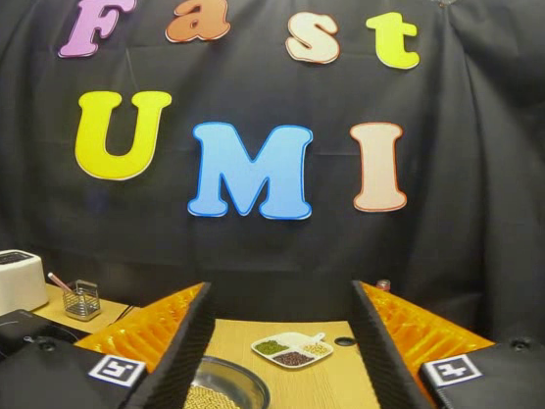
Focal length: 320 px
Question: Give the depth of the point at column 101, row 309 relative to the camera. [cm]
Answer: 76.6 cm.

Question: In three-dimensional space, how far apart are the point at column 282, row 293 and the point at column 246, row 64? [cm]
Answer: 79.7 cm.

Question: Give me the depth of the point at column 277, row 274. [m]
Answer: 0.891 m.

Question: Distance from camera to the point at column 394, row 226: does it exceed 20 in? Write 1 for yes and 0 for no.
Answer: 1

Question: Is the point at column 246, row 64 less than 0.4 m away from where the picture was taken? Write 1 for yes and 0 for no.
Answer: 0

